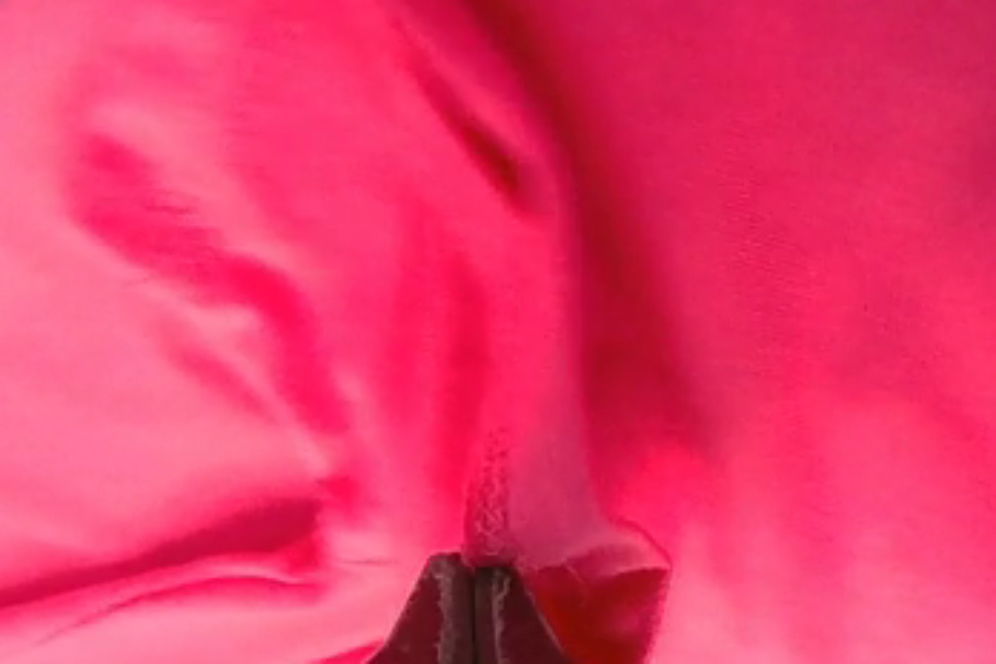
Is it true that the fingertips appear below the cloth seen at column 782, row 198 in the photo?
Yep.

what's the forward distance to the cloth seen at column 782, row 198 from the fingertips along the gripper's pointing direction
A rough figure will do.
3 centimeters.

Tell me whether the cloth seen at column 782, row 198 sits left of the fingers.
Nope.

